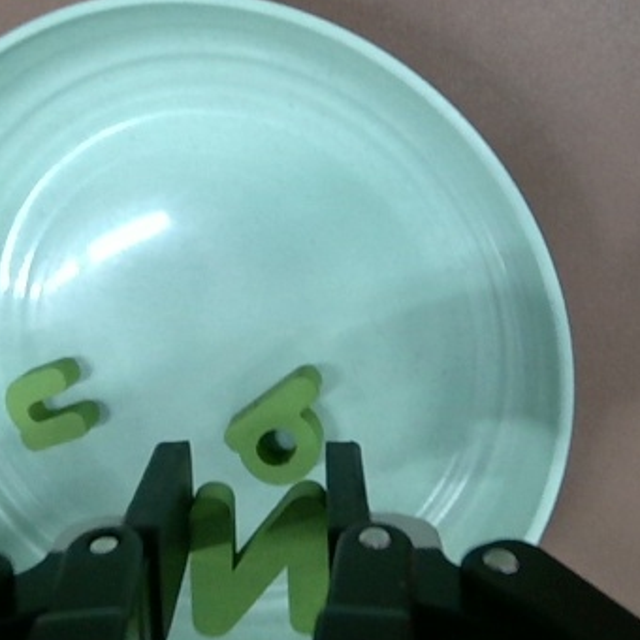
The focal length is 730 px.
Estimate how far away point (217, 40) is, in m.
0.185
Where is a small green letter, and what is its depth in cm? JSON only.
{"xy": [44, 426], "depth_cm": 21.6}
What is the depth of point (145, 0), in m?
0.175
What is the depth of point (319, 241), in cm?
20.1
